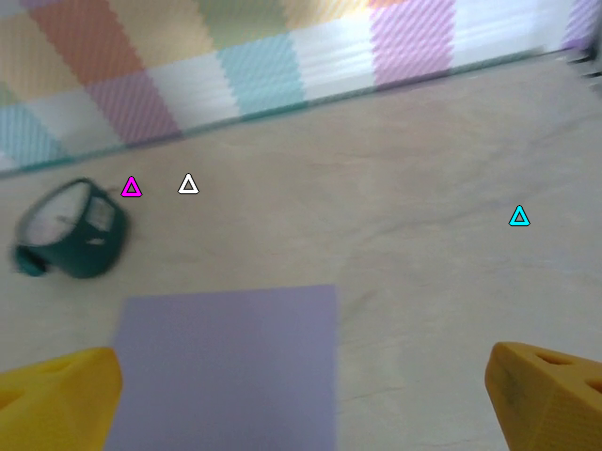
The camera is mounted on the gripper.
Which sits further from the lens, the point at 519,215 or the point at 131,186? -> the point at 131,186
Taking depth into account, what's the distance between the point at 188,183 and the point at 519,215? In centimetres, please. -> approximately 31.8 centimeters
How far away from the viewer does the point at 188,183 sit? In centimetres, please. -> approximately 40.5 centimeters
